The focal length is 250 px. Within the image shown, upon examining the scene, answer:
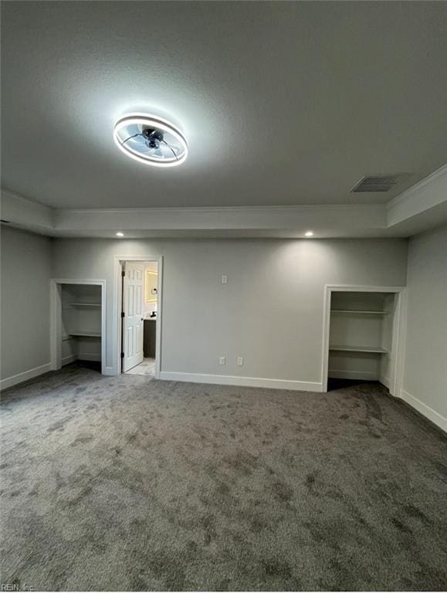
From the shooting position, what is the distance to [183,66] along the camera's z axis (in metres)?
1.29

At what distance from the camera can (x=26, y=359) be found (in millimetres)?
4184

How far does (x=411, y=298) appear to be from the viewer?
3768 mm

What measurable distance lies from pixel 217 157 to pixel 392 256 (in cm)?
325

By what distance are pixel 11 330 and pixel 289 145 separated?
4.60 meters

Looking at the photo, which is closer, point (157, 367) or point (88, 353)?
point (157, 367)

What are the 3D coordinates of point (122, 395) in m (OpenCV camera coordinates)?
(-1.51, 1.48, 3.74)

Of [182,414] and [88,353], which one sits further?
[88,353]

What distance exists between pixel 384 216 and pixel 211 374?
3479 millimetres

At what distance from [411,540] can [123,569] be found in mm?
1806

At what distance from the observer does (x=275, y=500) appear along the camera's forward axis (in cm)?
193

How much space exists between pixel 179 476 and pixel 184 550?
0.63 m

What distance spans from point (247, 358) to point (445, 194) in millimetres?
3205

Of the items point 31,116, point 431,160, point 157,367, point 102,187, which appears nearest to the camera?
point 31,116

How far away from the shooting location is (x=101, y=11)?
106 centimetres

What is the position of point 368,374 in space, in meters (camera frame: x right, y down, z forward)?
(2.65, 1.42, 4.57)

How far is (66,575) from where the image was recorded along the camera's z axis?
1.39 meters

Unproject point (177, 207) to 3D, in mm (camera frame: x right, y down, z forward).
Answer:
(-649, -1271, 3572)

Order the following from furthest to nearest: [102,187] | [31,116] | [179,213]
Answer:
1. [179,213]
2. [102,187]
3. [31,116]

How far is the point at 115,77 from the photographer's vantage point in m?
1.37

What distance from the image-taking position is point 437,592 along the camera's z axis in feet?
4.45

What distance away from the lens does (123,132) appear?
181cm

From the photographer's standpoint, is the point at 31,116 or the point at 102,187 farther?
the point at 102,187
